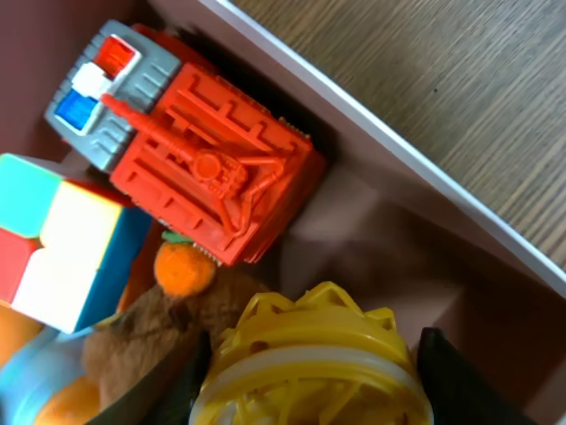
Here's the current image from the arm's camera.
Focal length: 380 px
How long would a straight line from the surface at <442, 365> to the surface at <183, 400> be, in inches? 2.0 inches
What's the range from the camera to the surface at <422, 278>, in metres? 0.171 metres
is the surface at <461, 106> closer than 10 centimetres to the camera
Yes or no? No
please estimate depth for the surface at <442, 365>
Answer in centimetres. 7.2 centimetres
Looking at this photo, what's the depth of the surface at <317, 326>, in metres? 0.082 metres
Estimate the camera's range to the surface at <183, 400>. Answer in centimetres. 7.7 centimetres
